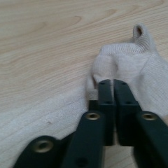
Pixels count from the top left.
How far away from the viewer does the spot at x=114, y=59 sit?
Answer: I'd estimate 11.6 cm.
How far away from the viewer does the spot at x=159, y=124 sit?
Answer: I'd estimate 6.1 cm.
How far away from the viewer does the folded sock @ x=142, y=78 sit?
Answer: I'd estimate 10.2 cm.
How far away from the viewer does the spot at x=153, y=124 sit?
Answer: I'd estimate 6.1 cm.
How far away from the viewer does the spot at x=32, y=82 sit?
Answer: I'd estimate 13.5 cm.
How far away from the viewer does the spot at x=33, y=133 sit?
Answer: I'd estimate 11.3 cm.
